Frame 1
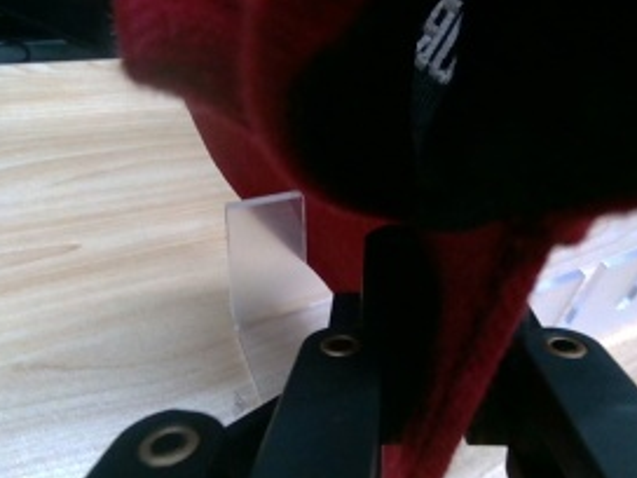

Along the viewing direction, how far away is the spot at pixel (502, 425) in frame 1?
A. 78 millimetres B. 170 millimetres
A
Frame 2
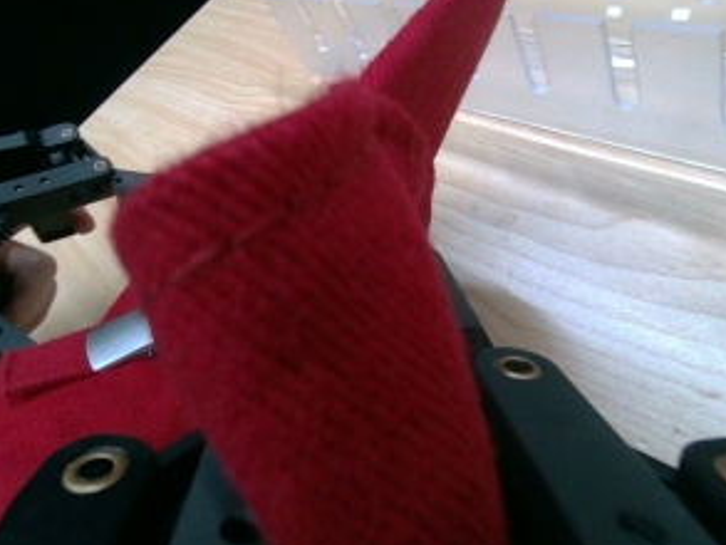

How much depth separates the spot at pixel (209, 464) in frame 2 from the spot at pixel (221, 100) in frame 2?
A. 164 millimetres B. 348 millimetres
B
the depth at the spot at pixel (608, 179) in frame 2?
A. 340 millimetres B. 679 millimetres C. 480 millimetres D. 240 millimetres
D
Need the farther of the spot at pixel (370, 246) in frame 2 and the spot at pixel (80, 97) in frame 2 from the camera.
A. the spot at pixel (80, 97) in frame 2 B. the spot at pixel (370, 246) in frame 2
A
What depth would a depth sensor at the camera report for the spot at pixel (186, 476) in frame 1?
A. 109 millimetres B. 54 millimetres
B
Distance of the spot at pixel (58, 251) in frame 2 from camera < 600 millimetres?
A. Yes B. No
A
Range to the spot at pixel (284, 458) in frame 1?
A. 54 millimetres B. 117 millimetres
A
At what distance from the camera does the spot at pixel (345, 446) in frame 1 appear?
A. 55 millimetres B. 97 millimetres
A
